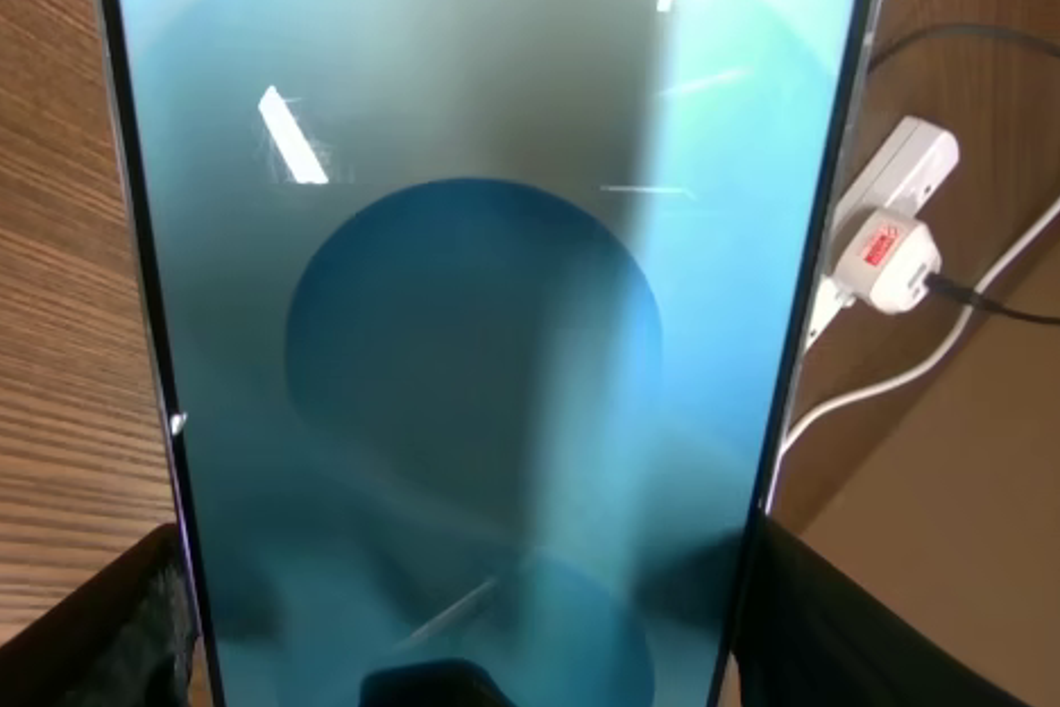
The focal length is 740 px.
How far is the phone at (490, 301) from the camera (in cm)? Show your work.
True size ~ 7.0 cm
Opposite edges: (146, 301), (807, 301)
Apparent size = 807 - 146 = 661 px
Depth = focal length * true size / apparent size = 740 * 7.0 / 661 = 7.8 cm
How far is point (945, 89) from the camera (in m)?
0.432
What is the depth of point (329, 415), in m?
0.082
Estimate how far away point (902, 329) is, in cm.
61.0
